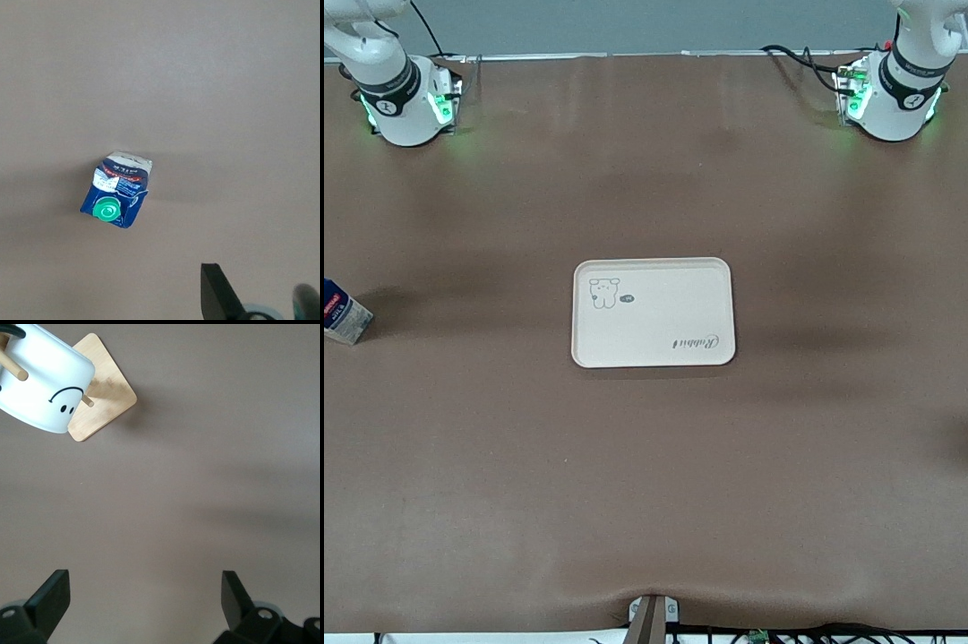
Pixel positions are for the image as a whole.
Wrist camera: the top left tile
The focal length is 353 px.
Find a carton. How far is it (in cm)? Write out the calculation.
Location: (116, 190)
Edges: (92, 177), (143, 197)
Apparent size = sqrt((143 - 92)^2 + (197 - 177)^2) = 55 px
Actual size ≈ 7.3 cm
Depth = focal length * actual size / apparent size = 353 * 7.3 / 55 = 46.9 cm
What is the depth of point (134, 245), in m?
0.661
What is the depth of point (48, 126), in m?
0.642
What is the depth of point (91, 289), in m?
0.674
